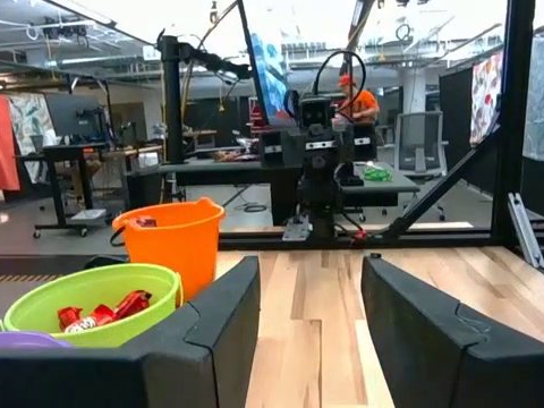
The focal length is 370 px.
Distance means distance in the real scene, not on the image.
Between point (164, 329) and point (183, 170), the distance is 111 cm.
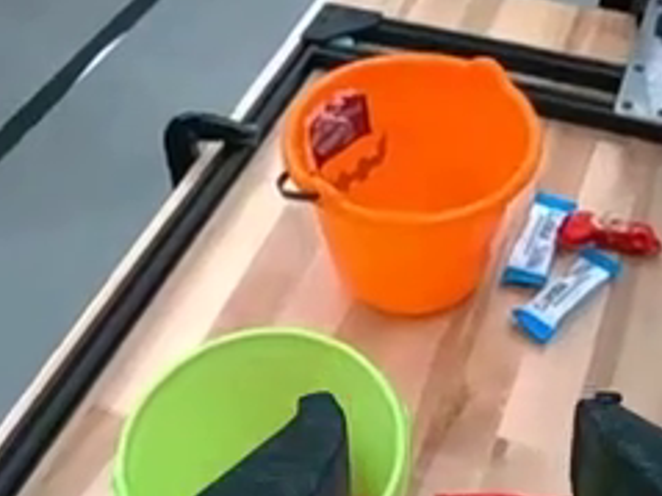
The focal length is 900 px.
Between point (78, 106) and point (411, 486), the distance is 185 cm.
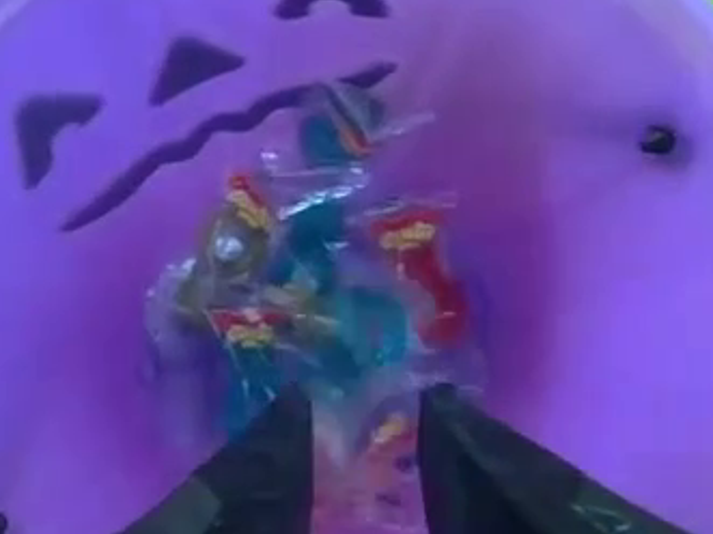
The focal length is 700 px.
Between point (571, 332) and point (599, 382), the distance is 2 cm.
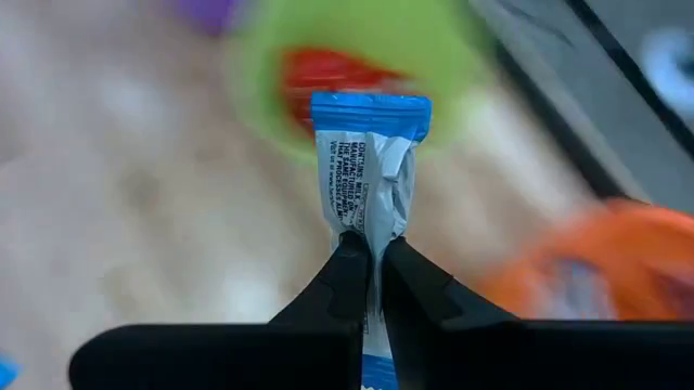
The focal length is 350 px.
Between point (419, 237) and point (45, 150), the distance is 33 cm.
